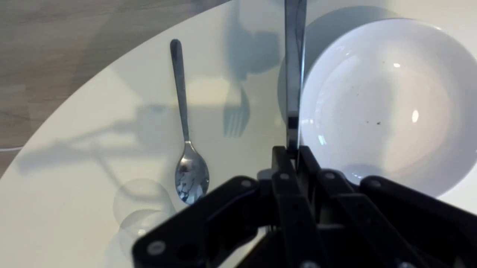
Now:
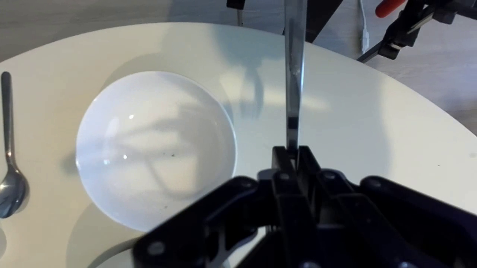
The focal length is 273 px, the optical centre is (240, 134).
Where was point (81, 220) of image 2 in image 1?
hidden
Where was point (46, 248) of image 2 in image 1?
hidden
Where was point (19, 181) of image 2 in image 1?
[197, 162]
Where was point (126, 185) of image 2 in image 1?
[329, 159]
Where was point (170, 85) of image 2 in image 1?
[394, 39]
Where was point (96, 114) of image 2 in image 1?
[312, 76]
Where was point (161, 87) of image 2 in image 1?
[380, 42]
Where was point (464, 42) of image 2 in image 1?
out of view
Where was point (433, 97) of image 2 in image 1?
out of view
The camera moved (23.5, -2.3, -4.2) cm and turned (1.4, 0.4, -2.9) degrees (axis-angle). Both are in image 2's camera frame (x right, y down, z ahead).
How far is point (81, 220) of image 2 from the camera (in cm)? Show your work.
In image 1: hidden, so can't triangulate
Depth ≈ 36.2 cm
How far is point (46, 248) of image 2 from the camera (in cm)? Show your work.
In image 1: hidden, so can't triangulate
Depth ≈ 36.5 cm
